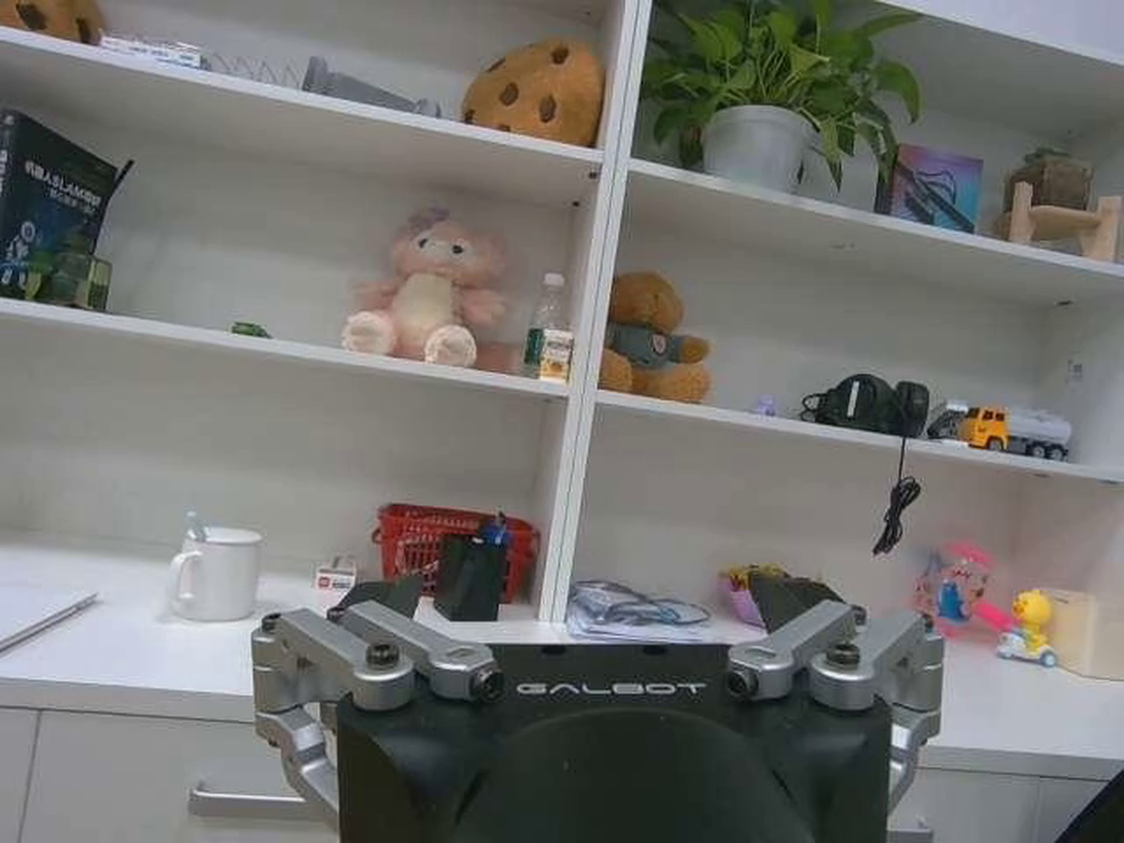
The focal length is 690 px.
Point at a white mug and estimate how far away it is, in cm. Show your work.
Pixel: (220, 573)
Endpoints: (208, 621), (220, 527)
Size in the image = sqrt((220 - 208)**2 + (621 - 527)**2) = 95 px
Real size ~ 10.9 cm
Depth = focal length * real size / size in the image = 690 * 10.9 / 95 = 79.2 cm
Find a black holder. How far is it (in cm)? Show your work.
Pixel: (471, 576)
Endpoints: (437, 575), (502, 583)
Size in the image = sqrt((502 - 437)**2 + (583 - 575)**2) = 65 px
Real size ~ 9.2 cm
Depth = focal length * real size / size in the image = 690 * 9.2 / 65 = 97.7 cm
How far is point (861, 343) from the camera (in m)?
1.339
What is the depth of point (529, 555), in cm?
107.4
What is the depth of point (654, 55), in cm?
114.9
